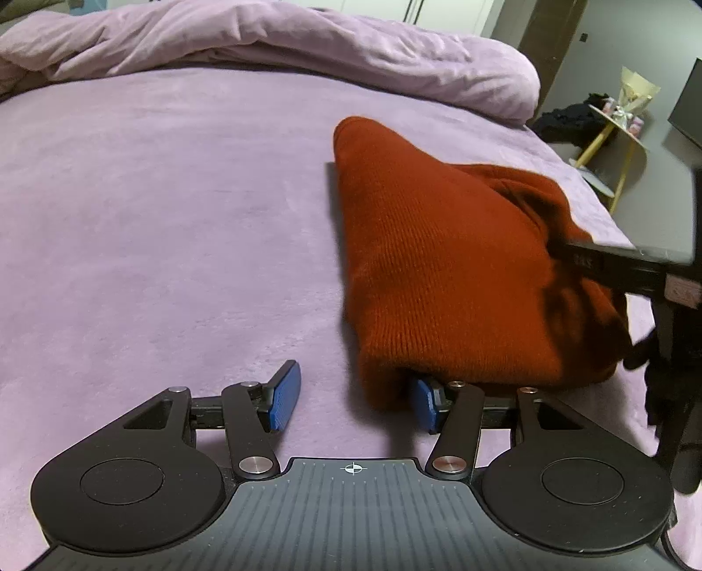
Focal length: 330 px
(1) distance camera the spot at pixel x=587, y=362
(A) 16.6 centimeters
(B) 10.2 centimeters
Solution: A
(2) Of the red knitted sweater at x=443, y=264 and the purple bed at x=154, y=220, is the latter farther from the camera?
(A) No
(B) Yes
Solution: B
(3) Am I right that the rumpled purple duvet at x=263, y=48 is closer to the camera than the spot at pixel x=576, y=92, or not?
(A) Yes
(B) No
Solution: A
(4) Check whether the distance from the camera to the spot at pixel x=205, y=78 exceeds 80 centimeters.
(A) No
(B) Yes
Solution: A
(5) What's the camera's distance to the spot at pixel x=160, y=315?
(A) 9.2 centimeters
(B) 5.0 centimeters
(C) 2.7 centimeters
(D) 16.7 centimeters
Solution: D
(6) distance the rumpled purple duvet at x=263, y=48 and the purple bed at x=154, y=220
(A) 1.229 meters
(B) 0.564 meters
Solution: B
